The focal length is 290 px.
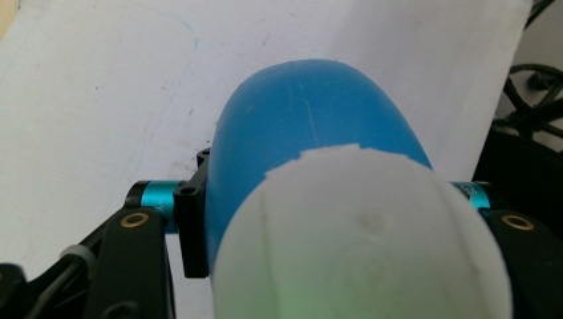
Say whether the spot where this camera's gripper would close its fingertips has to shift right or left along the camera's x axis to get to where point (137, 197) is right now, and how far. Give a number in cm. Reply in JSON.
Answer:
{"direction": "left", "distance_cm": 5.8}

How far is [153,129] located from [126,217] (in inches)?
8.84

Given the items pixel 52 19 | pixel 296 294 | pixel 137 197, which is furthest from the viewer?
pixel 52 19

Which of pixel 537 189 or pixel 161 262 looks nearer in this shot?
pixel 161 262

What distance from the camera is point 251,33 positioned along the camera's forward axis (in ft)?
0.977

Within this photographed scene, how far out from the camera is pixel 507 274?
0.221 feet

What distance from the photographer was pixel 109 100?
11.58 inches

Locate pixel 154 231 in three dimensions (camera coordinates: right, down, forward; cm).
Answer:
(-3.4, 2.0, 7.8)

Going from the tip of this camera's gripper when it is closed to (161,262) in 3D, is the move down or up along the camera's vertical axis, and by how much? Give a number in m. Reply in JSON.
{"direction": "down", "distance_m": 0.017}

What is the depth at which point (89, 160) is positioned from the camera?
285 mm

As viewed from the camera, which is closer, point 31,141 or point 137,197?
point 137,197

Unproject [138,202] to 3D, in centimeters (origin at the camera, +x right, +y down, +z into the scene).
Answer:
(-4.8, 1.4, 9.5)

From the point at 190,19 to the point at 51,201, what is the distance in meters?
0.231

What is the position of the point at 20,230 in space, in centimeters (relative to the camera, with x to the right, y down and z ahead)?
(-25.3, 6.9, 27.7)

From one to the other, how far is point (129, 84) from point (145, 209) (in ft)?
0.834

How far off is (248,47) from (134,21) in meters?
0.127

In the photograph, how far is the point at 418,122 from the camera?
27.8cm

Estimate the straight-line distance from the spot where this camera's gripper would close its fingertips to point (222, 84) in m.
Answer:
0.208

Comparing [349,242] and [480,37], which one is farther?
[480,37]

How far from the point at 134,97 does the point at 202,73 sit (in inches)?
2.89

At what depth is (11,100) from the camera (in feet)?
0.977

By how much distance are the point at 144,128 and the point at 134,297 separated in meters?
0.261

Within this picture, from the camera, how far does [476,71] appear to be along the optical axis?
0.285 metres

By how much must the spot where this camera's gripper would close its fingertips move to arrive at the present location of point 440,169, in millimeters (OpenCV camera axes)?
(141, 2, 158)

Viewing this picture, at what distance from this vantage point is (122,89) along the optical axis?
0.295 metres

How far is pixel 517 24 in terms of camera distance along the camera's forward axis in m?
0.291

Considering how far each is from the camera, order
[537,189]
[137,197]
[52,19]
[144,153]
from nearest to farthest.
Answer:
[137,197] → [144,153] → [52,19] → [537,189]
